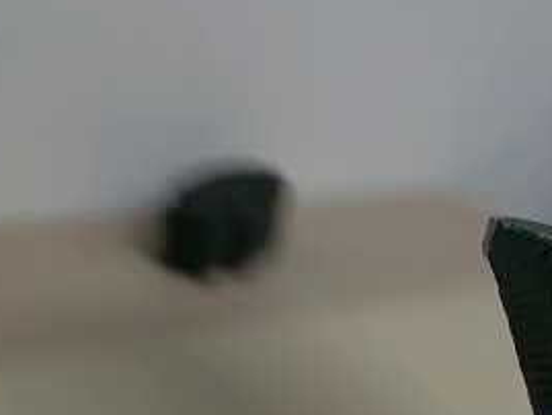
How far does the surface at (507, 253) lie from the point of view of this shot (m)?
0.104 meters
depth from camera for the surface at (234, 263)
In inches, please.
26.4 inches
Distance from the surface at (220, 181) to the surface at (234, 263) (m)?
0.083 meters
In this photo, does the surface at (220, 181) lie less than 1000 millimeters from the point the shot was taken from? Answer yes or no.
yes
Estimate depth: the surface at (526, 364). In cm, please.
10.1 centimeters
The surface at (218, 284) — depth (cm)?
66.8 centimeters
